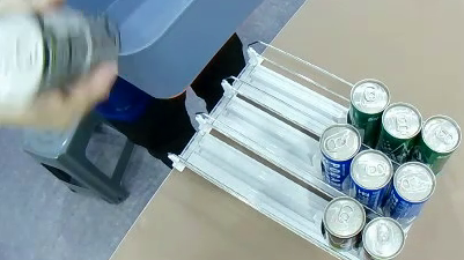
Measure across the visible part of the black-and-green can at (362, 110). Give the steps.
Physical size ~ 4.2 cm
Edges: (350, 107), (381, 115)
Size in pixels = sqrt((381 - 350)**2 + (115 - 107)**2) = 32 px
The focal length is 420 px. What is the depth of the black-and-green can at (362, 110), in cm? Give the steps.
Distance = focal length * physical size / size in pixels = 420 * 4.2 / 32 = 55.1 cm
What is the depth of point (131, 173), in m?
1.660
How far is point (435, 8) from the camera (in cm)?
72.0
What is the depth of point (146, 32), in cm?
45.3
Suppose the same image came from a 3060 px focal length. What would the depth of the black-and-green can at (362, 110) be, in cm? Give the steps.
Distance = focal length * physical size / size in pixels = 3060 * 4.2 / 32 = 401.6 cm
